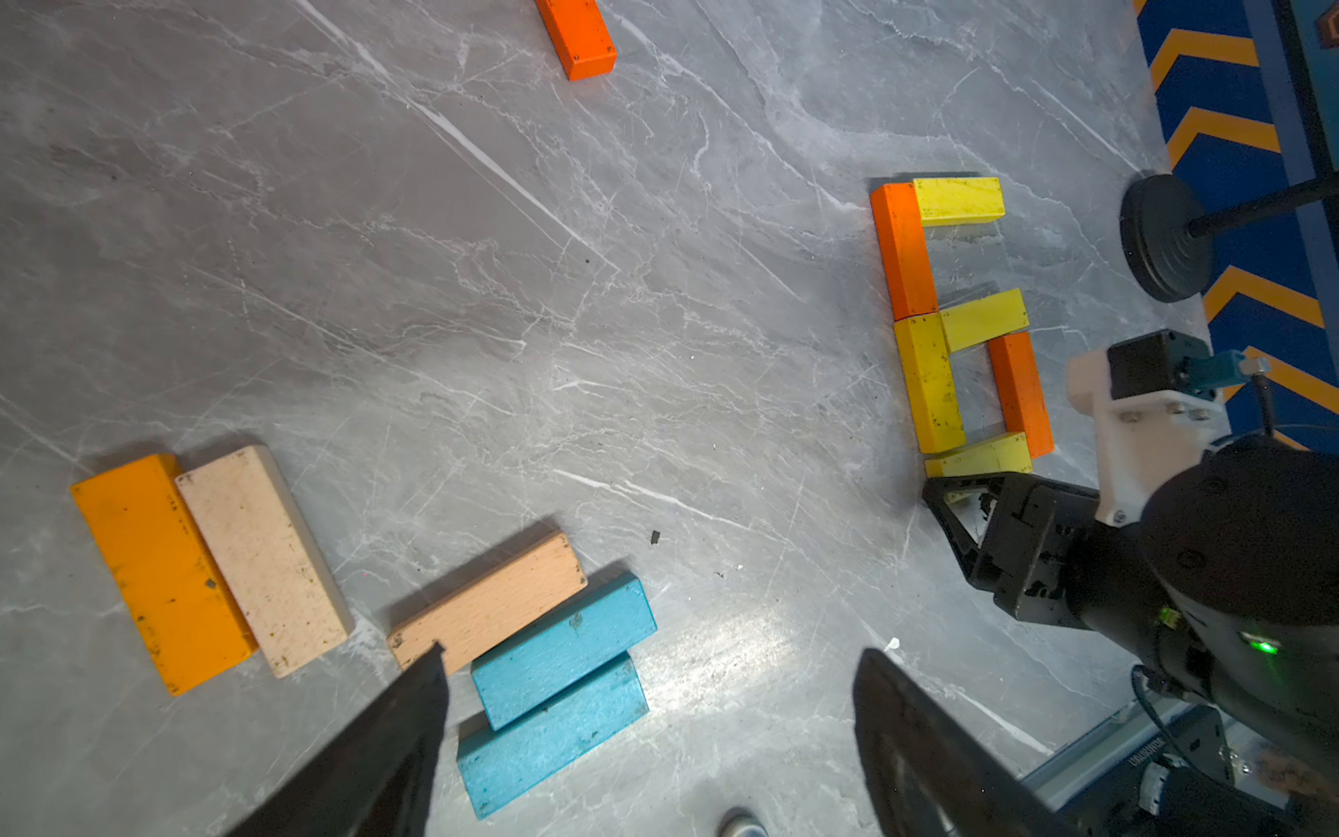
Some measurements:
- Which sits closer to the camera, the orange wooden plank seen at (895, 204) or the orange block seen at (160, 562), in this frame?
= orange block
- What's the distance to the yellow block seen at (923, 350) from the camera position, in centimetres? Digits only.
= 32.7
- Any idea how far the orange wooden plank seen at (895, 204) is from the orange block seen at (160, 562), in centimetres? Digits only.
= 43.9
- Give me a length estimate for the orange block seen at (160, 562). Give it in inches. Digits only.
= 3.4
